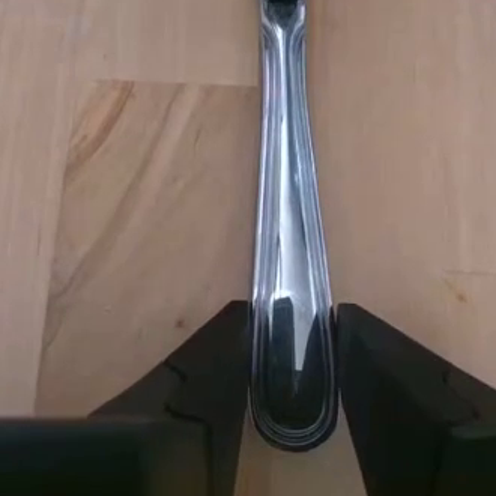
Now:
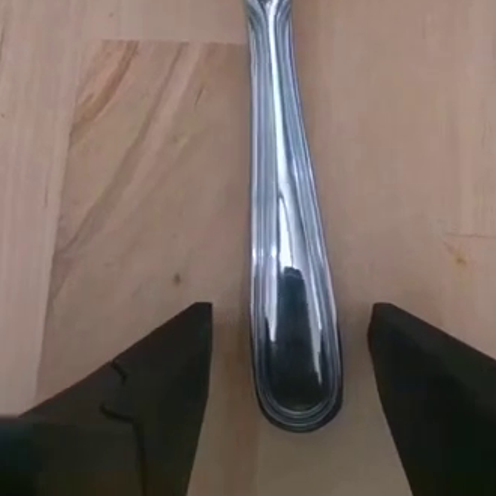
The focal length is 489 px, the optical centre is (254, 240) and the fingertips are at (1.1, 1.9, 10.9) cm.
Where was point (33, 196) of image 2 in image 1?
[21, 238]
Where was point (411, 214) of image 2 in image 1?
[410, 253]
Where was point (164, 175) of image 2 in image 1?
[163, 217]
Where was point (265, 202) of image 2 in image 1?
[270, 241]
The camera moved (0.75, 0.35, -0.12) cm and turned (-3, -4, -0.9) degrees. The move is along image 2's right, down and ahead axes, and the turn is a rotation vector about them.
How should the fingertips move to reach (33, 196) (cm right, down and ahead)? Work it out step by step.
In image 1: (21, 238)
Lens distortion: small
Without the rotation = (21, 238) rotated by (3, 4, 0.9) degrees = (62, 210)
Parallax in x = 62 − 33 = 29 px
Pixels from centre = 62 − 254 = -192 px
Depth = (focal length × move right − pixels from centre × move ahead) / parallax = (489 × 0.75 − (-192) × (-0.12)) / 29 = (366.75 − 23.04) / 29 = 343.71 / 29 = 11.9 cm
Right of the camera = (x − centre x) × depth / focal length = (33 − 254) × 11.9 / 489 = -5.4 cm
Down from the camera = (y − centre y) × depth / focal length = (196 − 240) × 11.9 / 489 = -1.1 cm
From the fingertips = (right, down, depth) − fingertips = (-5.4, -1.1, 11.9) − (1.1, 1.9, 10.9) = (-6.5, -3.0, 1.0) cm
Between the fingers? no
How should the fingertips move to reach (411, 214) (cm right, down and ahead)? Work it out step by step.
In image 1: (410, 253)
Lens distortion: small
Without the rotation = (410, 253) rotated by (3, 4, 0.9) degrees = (448, 230)
Parallax in x = 448 − 411 = 37 px
Pixels from centre = 448 − 254 = 194 px
Depth = (focal length × move right − pixels from centre × move ahead) / parallax = (489 × 0.75 − 194 × (-0.12)) / 37 = (366.75 − (-23.28)) / 37 = 390.03 / 37 = 10.5 cm
Right of the camera = (x − centre x) × depth / focal length = (411 − 254) × 10.5 / 489 = 3.4 cm
Down from the camera = (y − centre y) × depth / focal length = (214 − 240) × 10.5 / 489 = -0.6 cm
From the fingertips = (right, down, depth) − fingertips = (3.4, -0.6, 10.5) − (1.1, 1.9, 10.9) = (2.3, -2.5, -0.4) cm
Between the fingers? no
